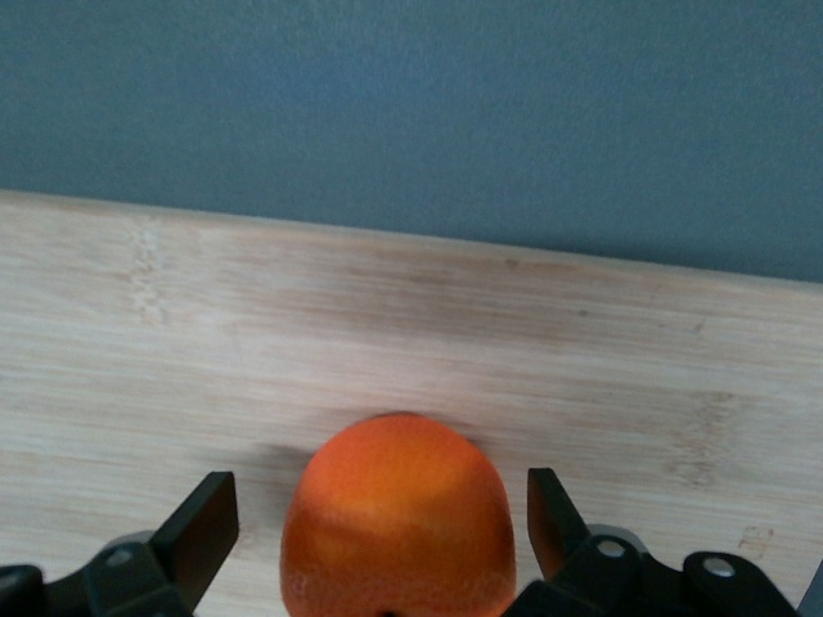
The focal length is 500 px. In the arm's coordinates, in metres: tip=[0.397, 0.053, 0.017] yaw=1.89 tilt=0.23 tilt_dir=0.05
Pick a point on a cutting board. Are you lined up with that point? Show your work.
Cutting board: at (178, 346)
Where the gripper would land: (387, 481)
Offset right in the image ~ -0.067 m
Offset up in the image ~ 0.053 m
Image right, in the arm's axes = (cos(yaw), sin(yaw)) = (cos(1.89), sin(1.89)) = (-0.314, 0.949)
Image up, in the arm's axes = (-sin(yaw), cos(yaw)) = (-0.949, -0.314)
Move = offset right * image right + offset up * image up = -0.067 * (-0.314, 0.949) + 0.053 * (-0.949, -0.314) = (-0.029, -0.080) m
Goal = tip + move = (0.397, 0.053) + (-0.029, -0.080) = (0.368, -0.027) m
Length of the move = sqrt((-0.029)**2 + (-0.080)**2) = 0.085 m
Lined up (within 0.02 m)? 0.085 >= 0.02, so no
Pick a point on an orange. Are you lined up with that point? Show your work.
Orange: at (399, 523)
Where the gripper would land: (387, 481)
Offset right in the image ~ 0.009 m
Offset up in the image ~ 0.020 m (measured in the arm's xy plane; from this camera angle, the point appears below the landing spot)
Image right, in the arm's axes = (cos(yaw), sin(yaw)) = (cos(1.89), sin(1.89)) = (-0.314, 0.949)
Image up, in the arm's axes = (-sin(yaw), cos(yaw)) = (-0.949, -0.314)
Move = offset right * image right + offset up * image up = 0.009 * (-0.314, 0.949) + 0.020 * (-0.949, -0.314) = (-0.022, 0.002) m
Goal = tip + move = (0.397, 0.053) + (-0.022, 0.002) = (0.375, 0.055) m
Length of the move = sqrt((-0.022)**2 + 0.002**2) = 0.022 m
Lined up (within 0.02 m)? 0.022 >= 0.02, so no
